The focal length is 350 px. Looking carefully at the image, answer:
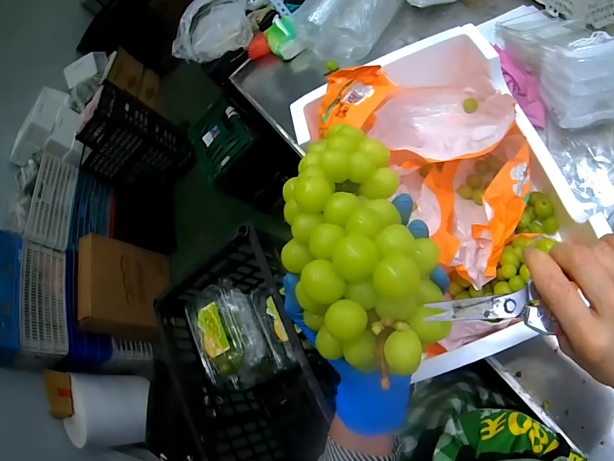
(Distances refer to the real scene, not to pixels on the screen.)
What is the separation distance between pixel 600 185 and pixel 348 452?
22.86 inches

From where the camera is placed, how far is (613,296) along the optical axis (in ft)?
0.46

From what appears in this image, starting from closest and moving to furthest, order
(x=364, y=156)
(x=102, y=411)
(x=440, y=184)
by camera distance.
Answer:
(x=364, y=156), (x=440, y=184), (x=102, y=411)

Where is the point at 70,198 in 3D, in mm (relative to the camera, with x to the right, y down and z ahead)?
(-1665, -237, 2027)

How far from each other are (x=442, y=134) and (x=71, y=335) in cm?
207.0

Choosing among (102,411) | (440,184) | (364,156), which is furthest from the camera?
(102,411)

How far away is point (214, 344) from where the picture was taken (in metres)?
0.71

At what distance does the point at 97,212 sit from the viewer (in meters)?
2.31

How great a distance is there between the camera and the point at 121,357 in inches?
76.77

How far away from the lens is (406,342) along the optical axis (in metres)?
0.19

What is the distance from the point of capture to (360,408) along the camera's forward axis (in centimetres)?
27.5

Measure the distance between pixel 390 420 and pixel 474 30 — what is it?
0.58m

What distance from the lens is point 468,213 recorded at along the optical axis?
528mm

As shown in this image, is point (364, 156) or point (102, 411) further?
point (102, 411)

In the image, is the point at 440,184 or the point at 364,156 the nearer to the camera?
the point at 364,156

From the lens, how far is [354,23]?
2.324ft

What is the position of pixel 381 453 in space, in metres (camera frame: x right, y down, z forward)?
(0.058, 0.203, 0.269)

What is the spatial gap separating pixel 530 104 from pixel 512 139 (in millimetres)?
141

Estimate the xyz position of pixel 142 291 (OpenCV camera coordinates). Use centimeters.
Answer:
(-106.1, 36.0, 204.2)

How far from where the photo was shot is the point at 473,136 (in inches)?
19.04

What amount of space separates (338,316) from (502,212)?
345 millimetres

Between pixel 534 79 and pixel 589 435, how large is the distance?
653 mm

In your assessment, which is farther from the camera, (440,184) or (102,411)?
(102,411)
